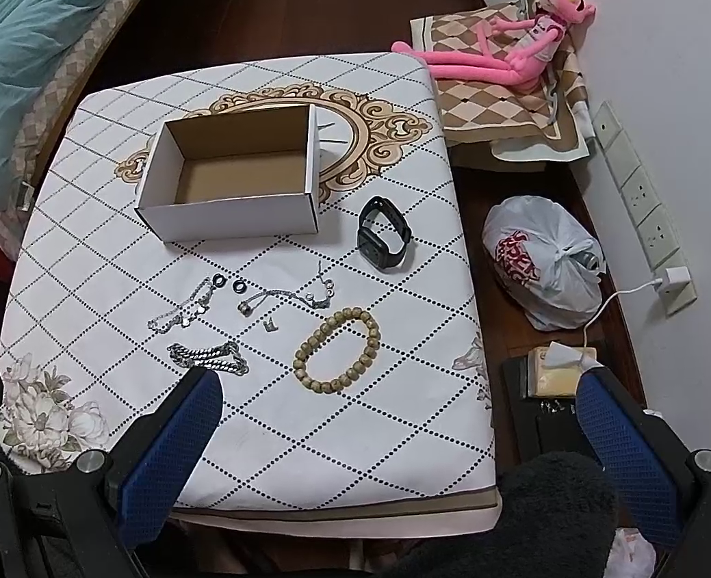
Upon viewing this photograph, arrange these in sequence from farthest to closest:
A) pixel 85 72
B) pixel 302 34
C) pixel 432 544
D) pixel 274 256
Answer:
pixel 302 34
pixel 85 72
pixel 274 256
pixel 432 544

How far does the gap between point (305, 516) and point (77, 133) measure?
0.612 meters

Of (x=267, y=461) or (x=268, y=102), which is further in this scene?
(x=268, y=102)

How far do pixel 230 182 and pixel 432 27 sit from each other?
782mm

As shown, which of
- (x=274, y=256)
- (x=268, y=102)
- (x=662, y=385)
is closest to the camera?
(x=274, y=256)

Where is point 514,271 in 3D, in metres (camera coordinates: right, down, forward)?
(0.283, -0.029, 0.719)

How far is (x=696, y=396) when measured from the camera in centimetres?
52.1

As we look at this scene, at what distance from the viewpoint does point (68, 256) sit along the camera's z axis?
1.433 ft

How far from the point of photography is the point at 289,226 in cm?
41.8

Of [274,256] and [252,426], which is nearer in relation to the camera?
[252,426]

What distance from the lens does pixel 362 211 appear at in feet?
1.376

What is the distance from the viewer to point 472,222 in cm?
91.9

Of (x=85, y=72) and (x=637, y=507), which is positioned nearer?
(x=637, y=507)

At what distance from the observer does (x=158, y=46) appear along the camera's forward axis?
1302 millimetres

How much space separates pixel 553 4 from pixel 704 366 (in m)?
0.758

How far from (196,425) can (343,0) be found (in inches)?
67.02

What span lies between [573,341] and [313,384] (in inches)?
25.78

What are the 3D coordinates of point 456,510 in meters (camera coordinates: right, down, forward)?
(0.083, 0.198, 0.329)

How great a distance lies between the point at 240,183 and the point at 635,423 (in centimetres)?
45.7

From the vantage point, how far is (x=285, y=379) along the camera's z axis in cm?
37.6

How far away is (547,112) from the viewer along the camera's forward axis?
794 mm

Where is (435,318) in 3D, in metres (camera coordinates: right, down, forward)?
(0.075, 0.028, 0.392)

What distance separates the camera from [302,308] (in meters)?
0.402
